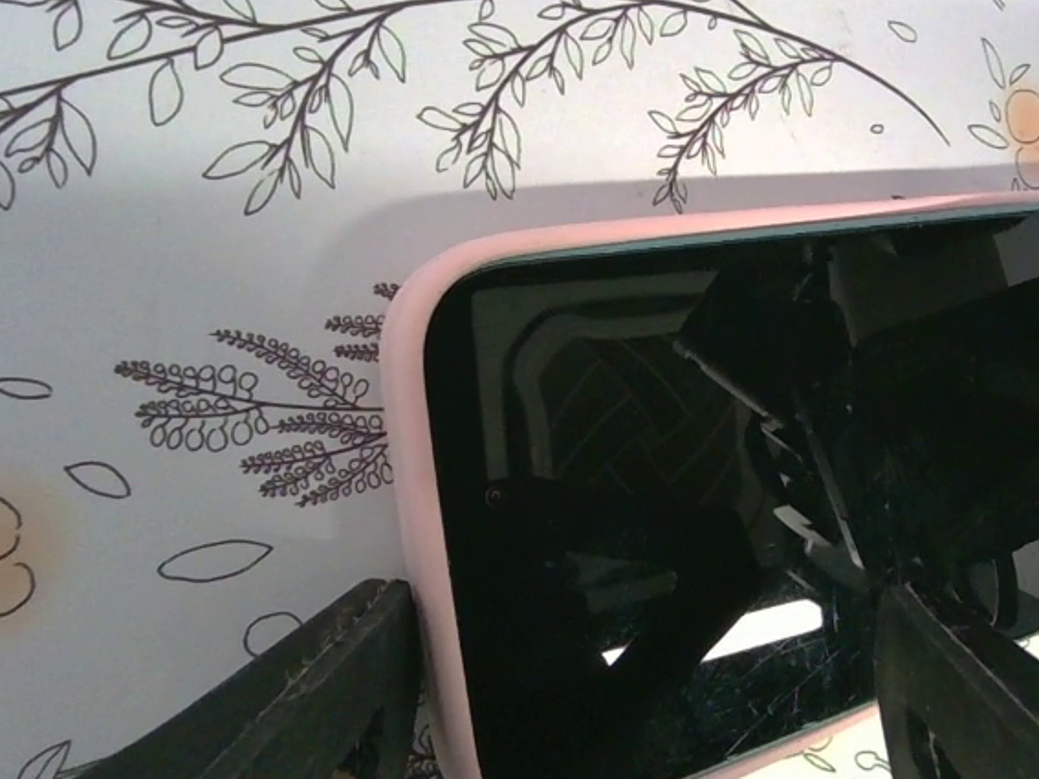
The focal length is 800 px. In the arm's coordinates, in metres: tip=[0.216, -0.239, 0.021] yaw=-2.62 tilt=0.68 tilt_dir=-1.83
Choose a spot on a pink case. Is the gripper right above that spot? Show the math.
Pink case: pixel (407, 319)
Spot straight below the gripper: (630, 612)
Offset right in the image ≈ -0.027 m
Offset up in the image ≈ 0.036 m
Image right, in the arm's axes = (cos(yaw), sin(yaw)) = (cos(-2.62), sin(-2.62)) = (-0.867, -0.498)
Image up, in the arm's axes = (-sin(yaw), cos(yaw)) = (0.498, -0.867)
Move = offset right × image right + offset up × image up = -0.027 × (-0.867, -0.498) + 0.036 × (0.498, -0.867) = (0.041, -0.018) m
New position = tip + move = (0.216, -0.239) + (0.041, -0.018) = (0.257, -0.257) m
Distance to move = √(0.041² + (-0.018)²) = 0.045 m
Lined up (within 0.02 m)? 0.045 ≥ 0.02, so no
